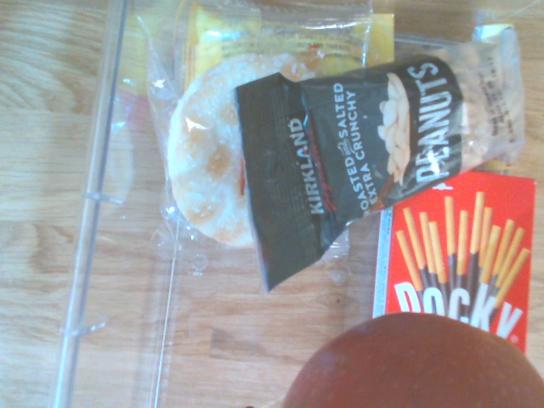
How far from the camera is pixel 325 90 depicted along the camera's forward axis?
185 mm

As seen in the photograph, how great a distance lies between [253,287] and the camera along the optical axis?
0.256 metres

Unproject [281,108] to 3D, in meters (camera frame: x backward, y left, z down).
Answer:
(-0.180, -0.004, -0.034)

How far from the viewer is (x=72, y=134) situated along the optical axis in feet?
0.817

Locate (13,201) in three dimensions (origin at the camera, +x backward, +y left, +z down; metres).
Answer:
(-0.244, 0.121, -0.002)

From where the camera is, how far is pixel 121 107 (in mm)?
257

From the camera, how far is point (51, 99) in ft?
0.819

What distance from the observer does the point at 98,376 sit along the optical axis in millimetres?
252

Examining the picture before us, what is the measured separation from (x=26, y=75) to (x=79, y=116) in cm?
3.3

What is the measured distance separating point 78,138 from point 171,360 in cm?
11.6

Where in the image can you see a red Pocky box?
[455, 256]

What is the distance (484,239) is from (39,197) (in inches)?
8.02

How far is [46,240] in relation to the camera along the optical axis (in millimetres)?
244

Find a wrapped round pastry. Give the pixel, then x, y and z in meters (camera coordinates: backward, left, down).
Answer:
(203,169), at (-0.198, 0.026, -0.014)

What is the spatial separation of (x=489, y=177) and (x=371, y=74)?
77mm

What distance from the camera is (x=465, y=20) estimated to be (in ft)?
0.853
